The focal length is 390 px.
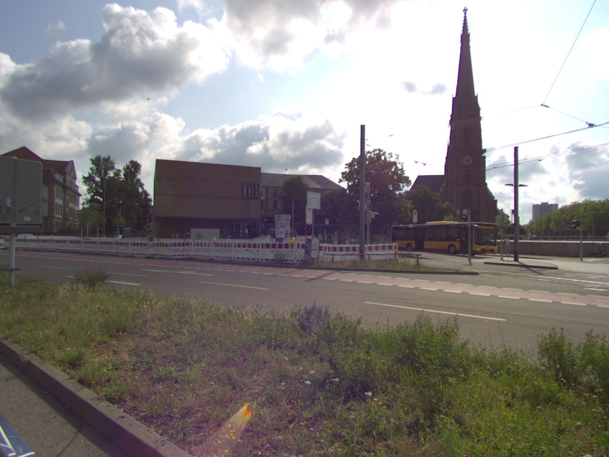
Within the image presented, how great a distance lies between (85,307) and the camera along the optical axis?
25.0 ft

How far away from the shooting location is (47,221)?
1006 cm

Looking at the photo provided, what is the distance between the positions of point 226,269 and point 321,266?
4.27 m

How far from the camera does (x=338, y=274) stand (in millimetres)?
15000

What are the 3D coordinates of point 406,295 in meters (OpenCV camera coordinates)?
(2.64, 1.70, 10.13)

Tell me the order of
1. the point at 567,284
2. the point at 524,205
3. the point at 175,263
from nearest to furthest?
the point at 567,284 < the point at 175,263 < the point at 524,205

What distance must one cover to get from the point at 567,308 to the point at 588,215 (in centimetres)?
2717

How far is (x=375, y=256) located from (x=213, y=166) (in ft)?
58.7

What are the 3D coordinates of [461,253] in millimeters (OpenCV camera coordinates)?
(13197, 1998, 32864)

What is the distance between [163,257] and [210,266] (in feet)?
26.9

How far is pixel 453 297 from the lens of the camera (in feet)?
32.5

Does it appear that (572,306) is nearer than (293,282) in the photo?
Yes

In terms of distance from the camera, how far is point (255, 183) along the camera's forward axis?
115 feet

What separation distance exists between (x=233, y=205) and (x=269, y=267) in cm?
1708

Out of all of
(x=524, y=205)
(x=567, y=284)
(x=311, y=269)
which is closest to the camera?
(x=567, y=284)

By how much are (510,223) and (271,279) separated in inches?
809

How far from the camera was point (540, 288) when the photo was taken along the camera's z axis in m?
11.9

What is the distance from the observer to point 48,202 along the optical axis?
10120 mm

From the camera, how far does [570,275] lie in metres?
17.0

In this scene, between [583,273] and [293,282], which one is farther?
[583,273]

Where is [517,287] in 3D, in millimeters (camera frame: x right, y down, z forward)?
(6705, 1783, 12270)

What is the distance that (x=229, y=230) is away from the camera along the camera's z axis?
125 ft

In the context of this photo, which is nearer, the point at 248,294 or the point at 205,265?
the point at 248,294
